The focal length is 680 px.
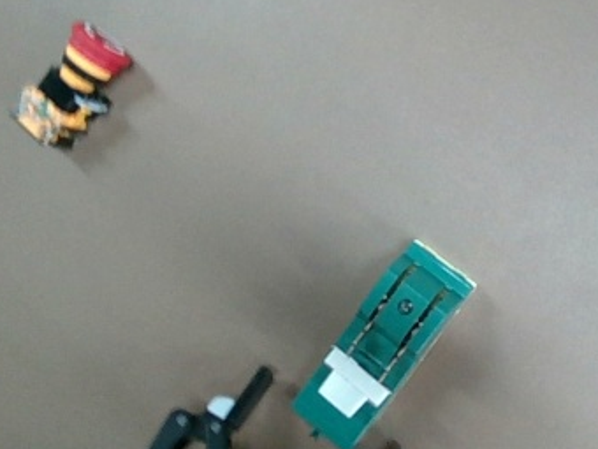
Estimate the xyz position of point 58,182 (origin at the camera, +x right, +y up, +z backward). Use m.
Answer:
(-0.157, 0.028, -0.481)

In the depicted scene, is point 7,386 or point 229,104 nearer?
point 229,104

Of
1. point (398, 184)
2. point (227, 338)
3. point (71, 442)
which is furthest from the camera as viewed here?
point (71, 442)

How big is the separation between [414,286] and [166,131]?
0.654 ft

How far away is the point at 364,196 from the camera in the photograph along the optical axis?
16.31 inches

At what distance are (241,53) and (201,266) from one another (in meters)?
0.14

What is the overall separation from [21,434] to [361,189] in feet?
0.92

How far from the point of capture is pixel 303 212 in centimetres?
42.6

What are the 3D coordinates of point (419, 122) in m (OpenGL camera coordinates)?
(0.073, 0.061, -0.406)

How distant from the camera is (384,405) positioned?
37.7 cm

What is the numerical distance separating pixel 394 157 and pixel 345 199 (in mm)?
40

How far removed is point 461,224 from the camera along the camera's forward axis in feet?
1.29

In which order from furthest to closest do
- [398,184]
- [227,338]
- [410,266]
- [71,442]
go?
1. [71,442]
2. [227,338]
3. [398,184]
4. [410,266]

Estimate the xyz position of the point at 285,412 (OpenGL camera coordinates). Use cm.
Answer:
(-0.7, -11.6, -42.3)

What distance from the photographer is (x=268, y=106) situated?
0.44m

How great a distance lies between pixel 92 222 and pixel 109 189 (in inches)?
0.99

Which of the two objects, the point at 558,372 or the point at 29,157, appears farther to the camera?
the point at 29,157

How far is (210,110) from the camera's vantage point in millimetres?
449

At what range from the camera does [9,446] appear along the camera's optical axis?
48.2 cm

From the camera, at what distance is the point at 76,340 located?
0.47m

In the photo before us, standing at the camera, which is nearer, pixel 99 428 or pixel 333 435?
pixel 333 435

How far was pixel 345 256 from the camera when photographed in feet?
1.37

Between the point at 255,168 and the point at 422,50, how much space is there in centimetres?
12.6
